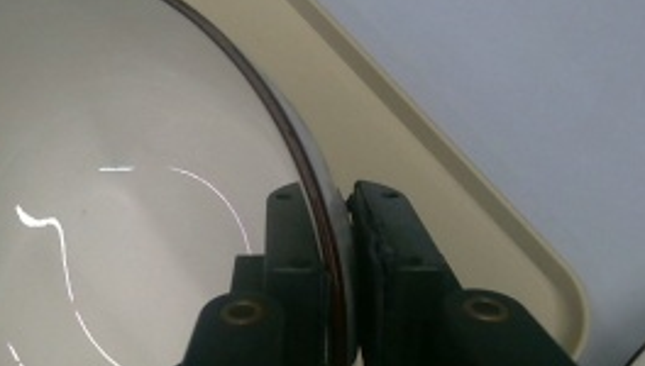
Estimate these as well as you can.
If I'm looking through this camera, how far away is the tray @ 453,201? Depth: 276 millimetres.
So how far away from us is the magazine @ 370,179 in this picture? I don't see a magazine.
